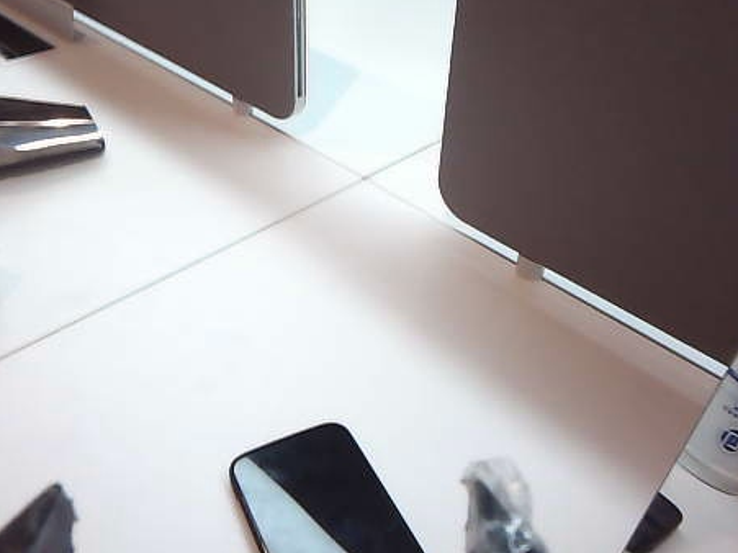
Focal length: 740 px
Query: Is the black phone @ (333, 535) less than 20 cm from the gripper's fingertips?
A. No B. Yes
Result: A
